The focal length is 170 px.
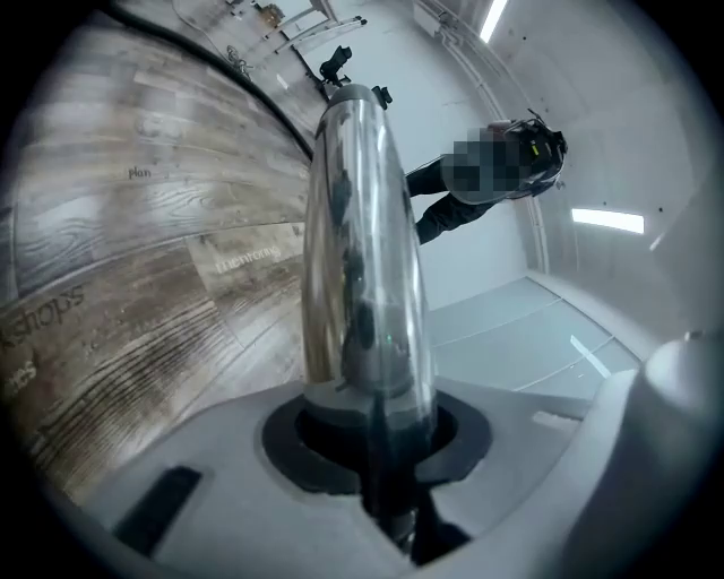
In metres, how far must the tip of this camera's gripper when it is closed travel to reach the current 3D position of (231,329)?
0.243

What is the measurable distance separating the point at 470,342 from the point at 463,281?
144.6cm

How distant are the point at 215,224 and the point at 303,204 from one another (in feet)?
1.203

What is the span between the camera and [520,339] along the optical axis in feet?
5.878

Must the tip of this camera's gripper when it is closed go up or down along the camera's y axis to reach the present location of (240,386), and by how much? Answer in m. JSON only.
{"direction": "down", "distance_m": 0.094}

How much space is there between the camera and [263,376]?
0.784 feet

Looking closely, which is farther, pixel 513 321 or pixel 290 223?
pixel 513 321

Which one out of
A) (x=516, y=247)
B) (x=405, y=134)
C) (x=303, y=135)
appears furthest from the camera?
(x=516, y=247)

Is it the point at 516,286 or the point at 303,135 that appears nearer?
the point at 303,135

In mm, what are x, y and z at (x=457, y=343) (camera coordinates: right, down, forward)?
(1378, 873, 2384)

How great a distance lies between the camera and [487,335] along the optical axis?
2.208 meters

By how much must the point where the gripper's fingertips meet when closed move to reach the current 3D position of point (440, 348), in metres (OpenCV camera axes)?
(1.130, 0.923, 2.359)

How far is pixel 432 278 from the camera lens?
3405mm

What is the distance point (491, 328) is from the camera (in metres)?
2.267

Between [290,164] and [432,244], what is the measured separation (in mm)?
3087

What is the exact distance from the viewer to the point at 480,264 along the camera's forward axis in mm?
3098

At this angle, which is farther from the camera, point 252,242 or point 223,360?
point 252,242

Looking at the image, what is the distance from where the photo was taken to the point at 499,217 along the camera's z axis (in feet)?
8.977

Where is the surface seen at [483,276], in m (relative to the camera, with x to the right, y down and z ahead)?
(2.396, -0.199, 3.158)

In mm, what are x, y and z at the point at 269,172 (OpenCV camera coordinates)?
(-289, -338, 417)

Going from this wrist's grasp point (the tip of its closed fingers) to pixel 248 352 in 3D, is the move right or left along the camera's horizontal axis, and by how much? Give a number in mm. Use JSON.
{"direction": "left", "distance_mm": 197}

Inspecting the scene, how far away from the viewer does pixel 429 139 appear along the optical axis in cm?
248.1

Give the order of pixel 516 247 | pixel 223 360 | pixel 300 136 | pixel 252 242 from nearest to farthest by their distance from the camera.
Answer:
pixel 223 360, pixel 252 242, pixel 300 136, pixel 516 247

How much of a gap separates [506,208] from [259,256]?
13.164ft

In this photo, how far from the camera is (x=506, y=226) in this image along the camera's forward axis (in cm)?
276.1

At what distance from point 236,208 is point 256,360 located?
0.980 ft

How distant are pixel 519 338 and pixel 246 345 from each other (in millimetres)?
2819
